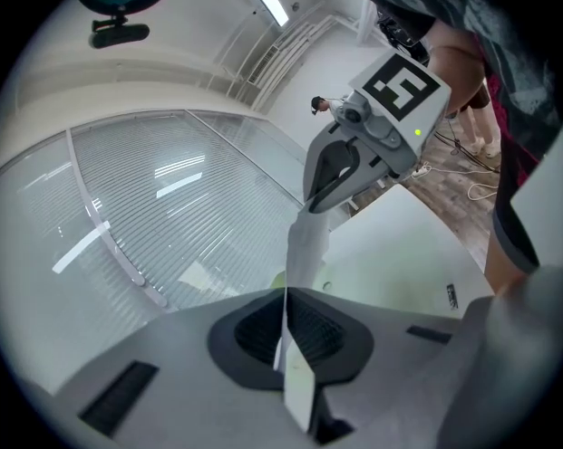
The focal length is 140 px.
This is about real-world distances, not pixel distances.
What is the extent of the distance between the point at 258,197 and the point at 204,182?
0.329 metres

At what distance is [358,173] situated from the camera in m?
0.128

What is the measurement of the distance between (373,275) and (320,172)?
0.213 m

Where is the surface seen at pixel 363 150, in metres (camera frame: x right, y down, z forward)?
(0.086, -0.079, 0.123)

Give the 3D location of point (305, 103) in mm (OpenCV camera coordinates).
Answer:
(451, -2272, 2061)

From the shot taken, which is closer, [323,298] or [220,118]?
[323,298]

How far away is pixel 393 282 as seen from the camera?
6.87 inches

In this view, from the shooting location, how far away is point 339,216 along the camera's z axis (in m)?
1.496

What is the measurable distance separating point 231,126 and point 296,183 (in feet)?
2.999

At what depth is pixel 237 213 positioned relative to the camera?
680mm

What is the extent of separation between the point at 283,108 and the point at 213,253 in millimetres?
2944

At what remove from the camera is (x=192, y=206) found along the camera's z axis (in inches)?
21.24

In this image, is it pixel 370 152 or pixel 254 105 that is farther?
pixel 254 105

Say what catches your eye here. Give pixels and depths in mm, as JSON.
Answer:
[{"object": "paper", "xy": [305, 251], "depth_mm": 151}]

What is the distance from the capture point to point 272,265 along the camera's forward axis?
63.7cm

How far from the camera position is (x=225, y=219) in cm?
61.5

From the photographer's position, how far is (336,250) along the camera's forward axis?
1.234ft

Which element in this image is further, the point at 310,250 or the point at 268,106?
the point at 268,106
